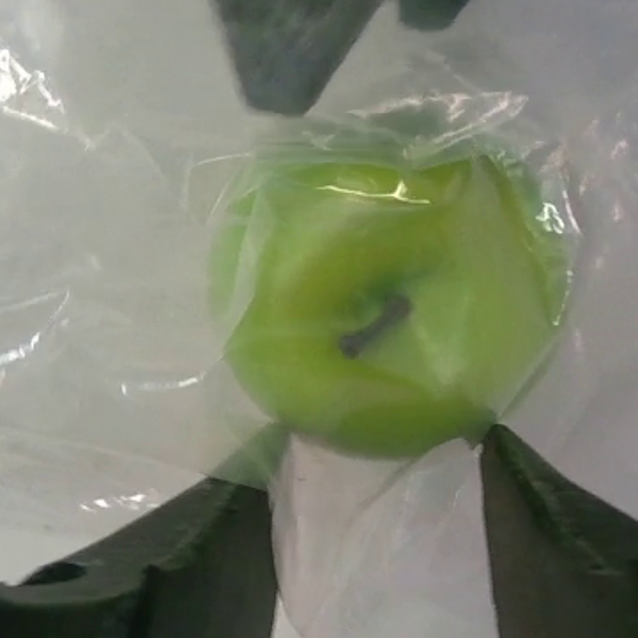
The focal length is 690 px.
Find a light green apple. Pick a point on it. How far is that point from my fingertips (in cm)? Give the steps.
Where the fingertips would meet: pixel (383, 438), depth ~ 14.9 cm
Light green apple: pixel (400, 288), depth ~ 13.0 cm
Forward = object depth - fingertip depth = 13.0 - 14.9 = -1.9 cm
Right of the fingertips ~ 0.3 cm
Down from the fingertips ~ -3.0 cm
Distance = sqrt(forward**2 + right**2 + down**2) = sqrt((-1.9)**2 + 0.3**2 + (-3.0)**2) = 3.6 cm
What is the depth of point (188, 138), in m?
0.177
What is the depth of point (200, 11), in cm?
17.2
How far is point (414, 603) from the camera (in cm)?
22.2
